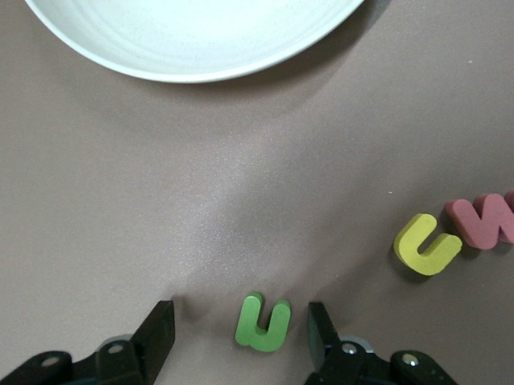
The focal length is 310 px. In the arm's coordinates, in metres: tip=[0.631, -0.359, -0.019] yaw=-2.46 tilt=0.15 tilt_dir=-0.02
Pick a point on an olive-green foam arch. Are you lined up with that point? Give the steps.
Olive-green foam arch: at (268, 340)
Going straight down, the gripper lands at: (239, 313)
Gap right in the image: about 0.017 m
Gap up in the image: about -0.006 m
Image right, in the arm's axes = (cos(yaw), sin(yaw)) = (cos(-2.46), sin(-2.46)) = (-0.777, -0.630)
Image up, in the arm's axes = (-sin(yaw), cos(yaw)) = (0.630, -0.777)
Move = gap right * image right + gap up * image up = 0.017 * (-0.777, -0.630) + (-0.006) * (0.630, -0.777) = (-0.017, -0.006) m
Target = tip + move = (0.631, -0.359) + (-0.017, -0.006) = (0.614, -0.365) m
Length of the move = sqrt((-0.017)^2 + (-0.006)^2) = 0.018 m
Lined up (within 0.02 m)? 0.018 < 0.02, so yes
